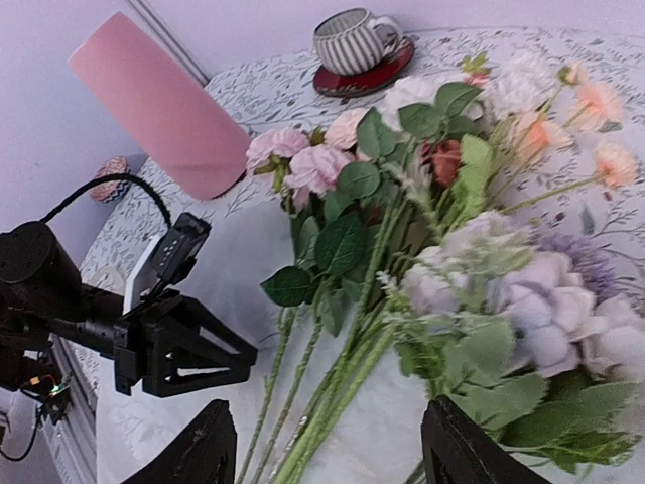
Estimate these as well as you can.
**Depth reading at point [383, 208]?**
286 mm

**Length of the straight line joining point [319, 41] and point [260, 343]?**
382 mm

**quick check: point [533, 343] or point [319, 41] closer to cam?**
point [533, 343]

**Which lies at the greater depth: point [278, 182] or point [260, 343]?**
point [278, 182]

